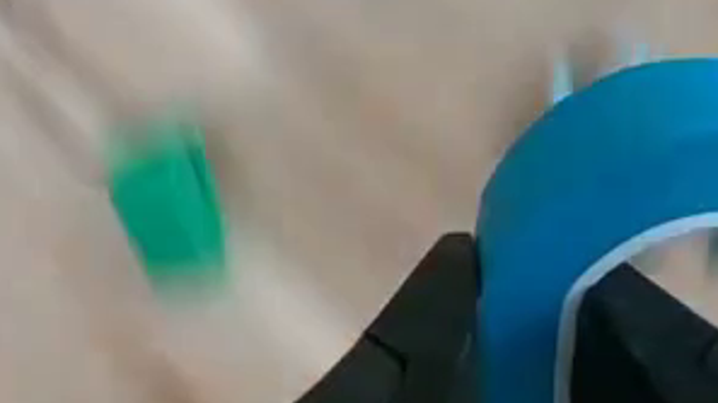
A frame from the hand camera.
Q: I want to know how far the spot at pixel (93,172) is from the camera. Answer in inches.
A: Looks like 8.8 inches.
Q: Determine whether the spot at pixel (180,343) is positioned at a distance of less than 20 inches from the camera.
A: Yes
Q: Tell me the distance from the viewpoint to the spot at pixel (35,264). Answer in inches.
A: The camera is 9.2 inches from the spot at pixel (35,264).
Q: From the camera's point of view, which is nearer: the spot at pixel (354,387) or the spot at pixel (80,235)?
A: Should be the spot at pixel (354,387).
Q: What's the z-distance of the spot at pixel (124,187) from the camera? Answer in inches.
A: Approximately 8.0 inches.
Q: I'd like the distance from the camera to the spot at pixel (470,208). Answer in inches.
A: 8.0 inches, roughly.
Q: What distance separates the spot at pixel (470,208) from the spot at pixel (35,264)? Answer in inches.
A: I'd say 4.8 inches.
